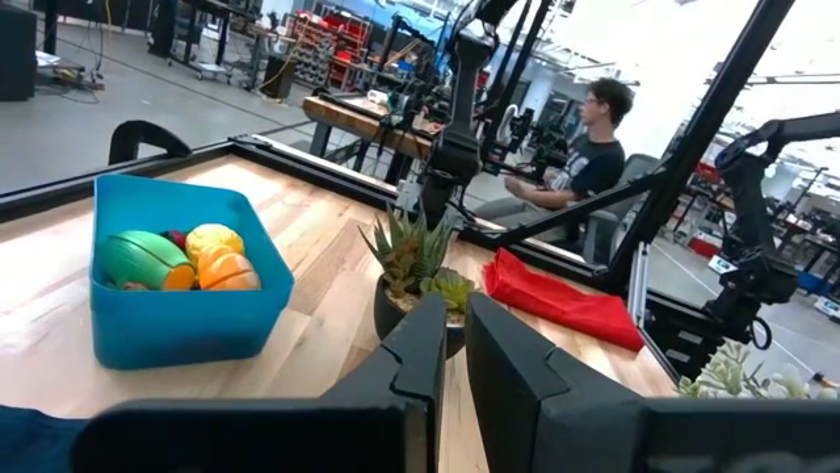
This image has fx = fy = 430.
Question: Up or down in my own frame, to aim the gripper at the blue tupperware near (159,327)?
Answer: down

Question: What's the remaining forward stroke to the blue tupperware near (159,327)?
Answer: 13.7 centimeters

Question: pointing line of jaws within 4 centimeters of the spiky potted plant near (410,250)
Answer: nope

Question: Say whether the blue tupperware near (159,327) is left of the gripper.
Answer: yep

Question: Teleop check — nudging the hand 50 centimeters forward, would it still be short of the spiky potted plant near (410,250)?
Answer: nope

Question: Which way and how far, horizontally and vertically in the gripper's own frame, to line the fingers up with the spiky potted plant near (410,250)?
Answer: left by 2.3 centimeters; down by 8.5 centimeters

